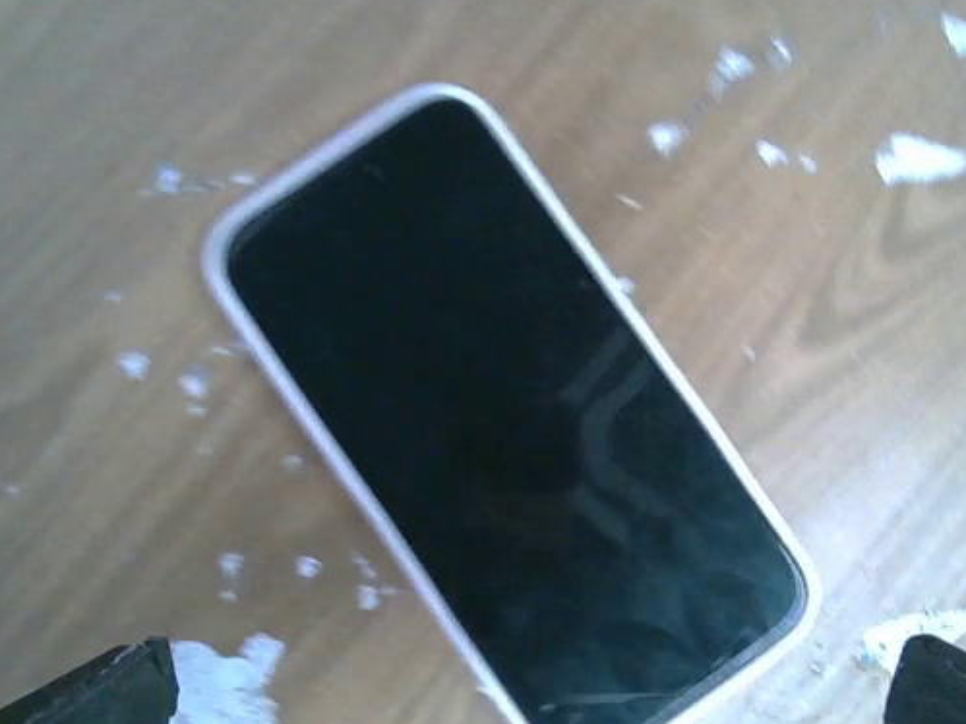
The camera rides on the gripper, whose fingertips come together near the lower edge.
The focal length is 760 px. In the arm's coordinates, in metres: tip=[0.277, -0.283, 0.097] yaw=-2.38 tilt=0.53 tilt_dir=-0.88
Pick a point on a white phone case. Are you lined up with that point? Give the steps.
White phone case: at (417, 97)
Going straight down, the gripper lands at: (512, 599)
Offset right in the picture ≈ -0.020 m
Offset up in the picture ≈ 0.116 m
Picture right, in the arm's axes = (cos(yaw), sin(yaw)) = (cos(-2.38), sin(-2.38)) = (-0.724, -0.690)
Picture up, in the arm's axes = (-sin(yaw), cos(yaw)) = (0.690, -0.724)
Move = offset right × picture right + offset up × picture up = -0.020 × (-0.724, -0.690) + 0.116 × (0.690, -0.724) = (0.095, -0.070) m
Target = tip + move = (0.277, -0.283) + (0.095, -0.070) = (0.372, -0.353) m
Distance to move = √(0.095² + (-0.070)²) = 0.118 m
Lined up (within 0.02 m)? 0.118 ≥ 0.02, so no
